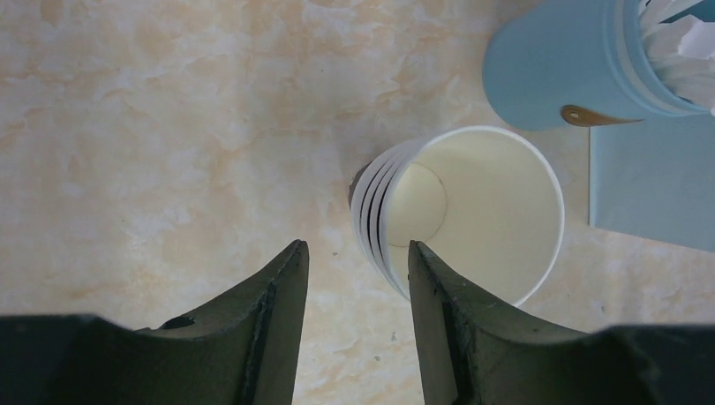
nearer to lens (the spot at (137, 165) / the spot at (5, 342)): The spot at (5, 342)
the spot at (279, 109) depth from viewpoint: 31.8 centimeters
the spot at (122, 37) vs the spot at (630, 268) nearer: The spot at (122, 37)
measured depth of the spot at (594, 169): 36.8 centimeters
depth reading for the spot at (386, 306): 35.3 centimeters
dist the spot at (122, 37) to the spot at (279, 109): 13.1 centimeters
